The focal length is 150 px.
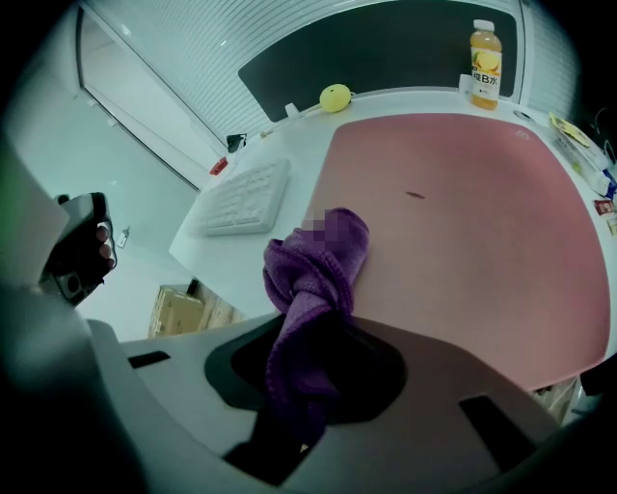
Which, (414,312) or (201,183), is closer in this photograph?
(414,312)

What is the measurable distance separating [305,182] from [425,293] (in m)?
0.205

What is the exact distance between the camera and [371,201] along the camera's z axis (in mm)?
148

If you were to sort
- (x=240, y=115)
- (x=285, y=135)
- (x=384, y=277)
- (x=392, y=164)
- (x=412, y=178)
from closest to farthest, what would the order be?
1. (x=384, y=277)
2. (x=412, y=178)
3. (x=392, y=164)
4. (x=285, y=135)
5. (x=240, y=115)

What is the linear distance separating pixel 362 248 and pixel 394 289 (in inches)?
1.67

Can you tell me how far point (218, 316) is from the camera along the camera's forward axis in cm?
127.0

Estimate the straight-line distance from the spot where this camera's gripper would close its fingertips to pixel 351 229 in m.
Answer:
0.076

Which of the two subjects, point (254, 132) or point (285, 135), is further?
point (254, 132)

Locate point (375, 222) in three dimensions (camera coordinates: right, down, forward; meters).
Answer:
(0.065, -0.022, 0.136)

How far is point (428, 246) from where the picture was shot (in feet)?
0.341

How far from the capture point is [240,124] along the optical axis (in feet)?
1.635

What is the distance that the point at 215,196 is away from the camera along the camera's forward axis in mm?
298

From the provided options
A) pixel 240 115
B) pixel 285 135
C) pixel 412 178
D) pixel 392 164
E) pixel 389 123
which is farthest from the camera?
pixel 240 115

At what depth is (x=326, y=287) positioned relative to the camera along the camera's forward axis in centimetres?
8.8

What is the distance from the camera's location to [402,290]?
0.329 ft

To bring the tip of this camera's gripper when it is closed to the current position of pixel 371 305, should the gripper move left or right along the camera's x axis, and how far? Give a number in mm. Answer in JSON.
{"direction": "right", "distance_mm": 57}

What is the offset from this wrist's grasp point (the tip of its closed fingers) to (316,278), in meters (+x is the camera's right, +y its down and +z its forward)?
(0.012, -0.032, -0.016)

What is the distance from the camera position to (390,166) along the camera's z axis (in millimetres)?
156

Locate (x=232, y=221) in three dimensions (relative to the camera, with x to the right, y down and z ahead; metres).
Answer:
(-0.123, -0.038, 0.218)

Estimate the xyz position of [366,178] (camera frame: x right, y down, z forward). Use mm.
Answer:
(72, -83, 165)

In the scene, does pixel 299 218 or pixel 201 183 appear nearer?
pixel 299 218

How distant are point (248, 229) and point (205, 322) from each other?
178.6 cm

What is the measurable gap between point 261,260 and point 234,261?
58mm

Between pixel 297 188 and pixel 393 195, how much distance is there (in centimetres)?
13.8

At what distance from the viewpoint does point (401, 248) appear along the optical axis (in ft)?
0.376

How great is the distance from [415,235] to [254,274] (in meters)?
0.182

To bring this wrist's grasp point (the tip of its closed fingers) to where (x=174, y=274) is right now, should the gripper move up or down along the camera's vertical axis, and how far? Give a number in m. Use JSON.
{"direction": "down", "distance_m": 0.313}
